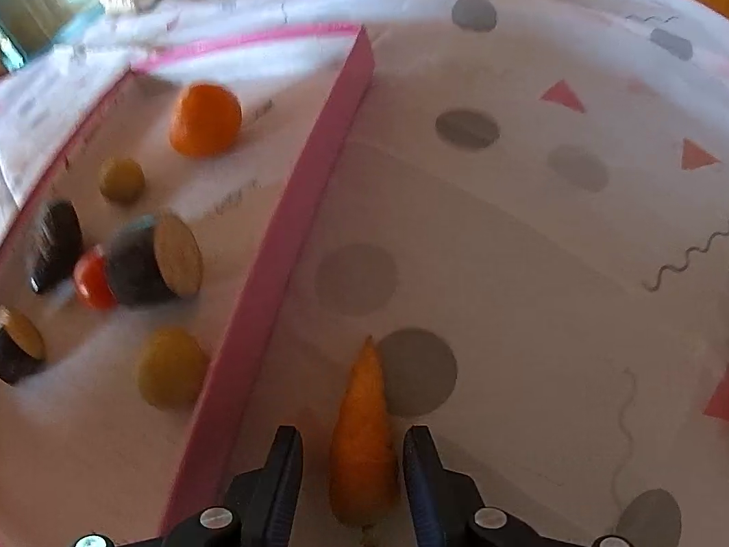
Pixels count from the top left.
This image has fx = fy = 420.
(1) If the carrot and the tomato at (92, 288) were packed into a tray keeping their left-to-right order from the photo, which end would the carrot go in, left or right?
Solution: right
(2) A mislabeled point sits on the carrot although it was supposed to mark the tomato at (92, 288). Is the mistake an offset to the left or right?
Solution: right
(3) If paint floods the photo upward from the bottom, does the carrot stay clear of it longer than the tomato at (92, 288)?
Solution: no
